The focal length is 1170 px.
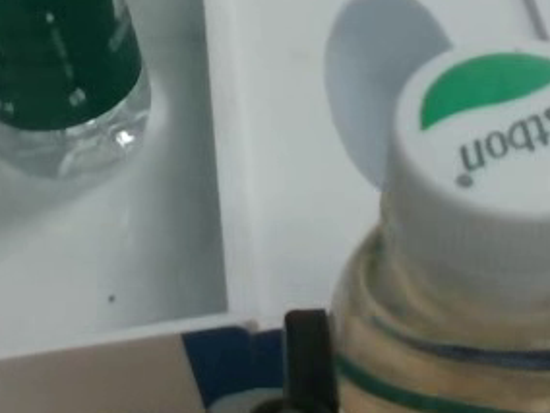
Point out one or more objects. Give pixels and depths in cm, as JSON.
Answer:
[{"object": "white cap", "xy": [514, 148], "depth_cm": 14.5}]

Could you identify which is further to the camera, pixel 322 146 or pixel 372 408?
pixel 322 146

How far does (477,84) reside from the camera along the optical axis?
0.502ft

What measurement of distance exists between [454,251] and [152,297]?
0.256 meters

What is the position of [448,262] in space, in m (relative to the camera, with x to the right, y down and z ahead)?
(0.022, 0.007, 0.148)

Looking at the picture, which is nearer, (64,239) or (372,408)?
(372,408)

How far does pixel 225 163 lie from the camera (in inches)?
12.92

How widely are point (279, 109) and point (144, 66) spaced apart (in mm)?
103

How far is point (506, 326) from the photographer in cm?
15.3

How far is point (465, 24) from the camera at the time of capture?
35.7 centimetres

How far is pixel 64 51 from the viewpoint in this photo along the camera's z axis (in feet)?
1.251

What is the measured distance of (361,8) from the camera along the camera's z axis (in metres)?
0.365

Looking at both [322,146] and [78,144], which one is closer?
[322,146]

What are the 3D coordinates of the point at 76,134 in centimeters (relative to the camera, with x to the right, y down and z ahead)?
(-7.0, -2.5, 41.1)

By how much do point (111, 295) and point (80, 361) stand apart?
9.6 centimetres

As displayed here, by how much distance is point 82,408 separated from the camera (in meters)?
0.316

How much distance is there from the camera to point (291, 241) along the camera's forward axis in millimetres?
316

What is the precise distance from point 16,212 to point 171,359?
141mm
